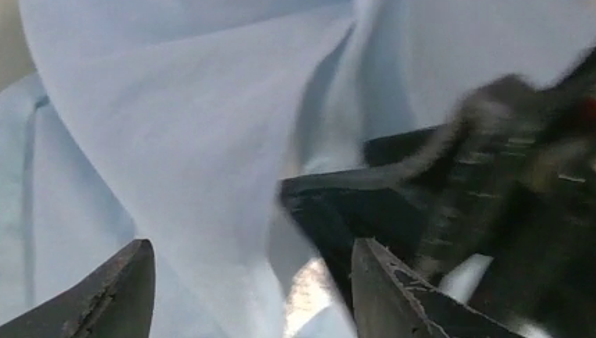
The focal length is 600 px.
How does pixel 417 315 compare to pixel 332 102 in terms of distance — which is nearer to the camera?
pixel 417 315

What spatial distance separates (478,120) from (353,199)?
63 mm

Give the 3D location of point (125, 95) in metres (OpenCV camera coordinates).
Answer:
(-0.069, -0.029, 0.237)

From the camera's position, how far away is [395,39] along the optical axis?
28.0 centimetres

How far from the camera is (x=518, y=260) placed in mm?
161

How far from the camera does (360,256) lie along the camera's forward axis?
0.14 m

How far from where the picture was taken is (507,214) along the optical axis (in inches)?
6.15

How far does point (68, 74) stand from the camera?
0.24 metres

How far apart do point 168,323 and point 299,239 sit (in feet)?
0.19

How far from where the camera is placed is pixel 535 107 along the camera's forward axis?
0.14 m

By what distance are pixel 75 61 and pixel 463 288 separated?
17.7cm

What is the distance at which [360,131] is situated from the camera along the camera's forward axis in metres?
0.28

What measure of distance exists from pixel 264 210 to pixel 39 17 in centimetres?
13.6

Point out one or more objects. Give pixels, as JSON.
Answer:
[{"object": "pillowcase", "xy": [197, 54]}]

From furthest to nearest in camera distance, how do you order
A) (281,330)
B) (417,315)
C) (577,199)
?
(281,330), (577,199), (417,315)

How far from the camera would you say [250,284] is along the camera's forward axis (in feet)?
0.70

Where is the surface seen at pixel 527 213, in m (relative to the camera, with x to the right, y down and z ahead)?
(0.058, 0.011, 0.155)

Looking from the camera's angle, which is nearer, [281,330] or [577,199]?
[577,199]
